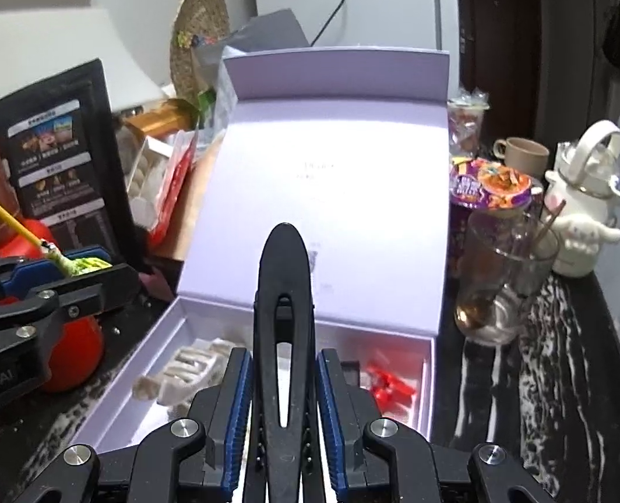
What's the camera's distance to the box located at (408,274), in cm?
26.7 cm

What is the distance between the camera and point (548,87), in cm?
261.7 cm

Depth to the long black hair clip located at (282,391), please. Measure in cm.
10.4 cm

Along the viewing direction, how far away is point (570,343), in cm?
29.2 cm

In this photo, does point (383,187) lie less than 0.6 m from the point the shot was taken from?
Yes

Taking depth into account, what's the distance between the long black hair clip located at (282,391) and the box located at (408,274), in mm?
184 mm

